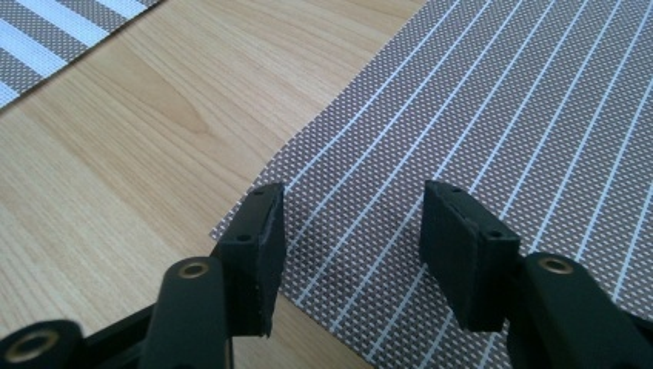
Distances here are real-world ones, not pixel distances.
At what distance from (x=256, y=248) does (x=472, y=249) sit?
0.043m

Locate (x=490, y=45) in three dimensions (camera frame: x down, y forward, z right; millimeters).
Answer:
(-62, 149, 74)

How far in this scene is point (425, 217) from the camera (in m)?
0.090

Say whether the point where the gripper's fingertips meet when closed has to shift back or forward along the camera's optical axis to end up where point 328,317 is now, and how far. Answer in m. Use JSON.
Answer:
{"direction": "back", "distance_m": 0.023}

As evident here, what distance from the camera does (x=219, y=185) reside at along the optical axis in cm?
12.0

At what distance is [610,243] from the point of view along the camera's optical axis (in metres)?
0.099

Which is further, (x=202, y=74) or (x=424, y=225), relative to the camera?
(x=202, y=74)

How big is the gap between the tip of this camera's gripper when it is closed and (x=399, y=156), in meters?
0.023

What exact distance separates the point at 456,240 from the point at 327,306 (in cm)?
3.9

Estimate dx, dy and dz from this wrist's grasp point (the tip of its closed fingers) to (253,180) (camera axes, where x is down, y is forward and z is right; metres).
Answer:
(-0.008, 0.006, -0.034)

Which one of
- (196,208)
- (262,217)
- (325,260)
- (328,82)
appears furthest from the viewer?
(328,82)

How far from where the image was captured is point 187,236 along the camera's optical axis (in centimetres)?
11.2

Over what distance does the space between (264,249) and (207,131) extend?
0.258 feet

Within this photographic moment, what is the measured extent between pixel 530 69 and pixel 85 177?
181 mm

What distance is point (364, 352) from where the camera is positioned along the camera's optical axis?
85 millimetres

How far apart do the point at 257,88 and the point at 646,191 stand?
14.2 cm

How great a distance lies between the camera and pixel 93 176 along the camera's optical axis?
122 mm

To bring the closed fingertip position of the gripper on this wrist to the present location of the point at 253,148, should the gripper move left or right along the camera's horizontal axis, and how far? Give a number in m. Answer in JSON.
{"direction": "left", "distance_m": 0.036}

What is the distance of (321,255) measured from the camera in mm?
97

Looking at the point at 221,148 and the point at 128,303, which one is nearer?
the point at 128,303

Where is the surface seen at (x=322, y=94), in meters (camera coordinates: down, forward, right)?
(-0.037, 0.139, -0.001)

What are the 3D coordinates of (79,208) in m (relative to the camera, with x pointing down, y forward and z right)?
(0.008, 0.116, -0.086)

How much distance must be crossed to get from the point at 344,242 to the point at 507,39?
4.93 inches

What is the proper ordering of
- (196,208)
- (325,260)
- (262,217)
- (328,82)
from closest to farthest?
(262,217)
(325,260)
(196,208)
(328,82)

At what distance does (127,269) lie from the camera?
0.106 m

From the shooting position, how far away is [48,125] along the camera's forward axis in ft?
0.433
